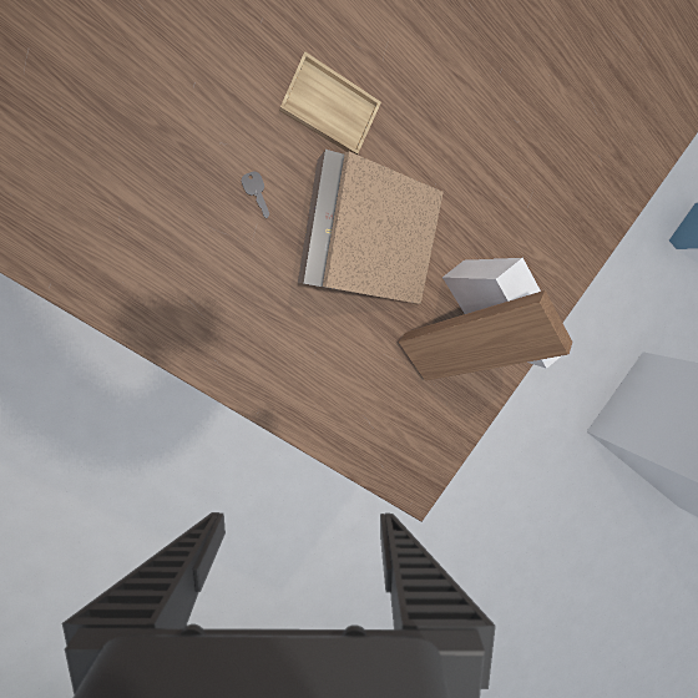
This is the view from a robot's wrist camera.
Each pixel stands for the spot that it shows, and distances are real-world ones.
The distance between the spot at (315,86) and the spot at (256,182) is 10.9cm.
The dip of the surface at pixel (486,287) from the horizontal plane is 90°.
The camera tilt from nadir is 18°.
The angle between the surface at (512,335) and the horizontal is 56°.
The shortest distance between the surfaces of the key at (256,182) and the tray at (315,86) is 6.2cm.
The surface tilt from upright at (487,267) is 0°.
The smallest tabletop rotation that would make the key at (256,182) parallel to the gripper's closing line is 69°.
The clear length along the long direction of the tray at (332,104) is 7.8cm.
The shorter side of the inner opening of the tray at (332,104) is 4.9cm.
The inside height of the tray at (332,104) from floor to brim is 0.8cm.
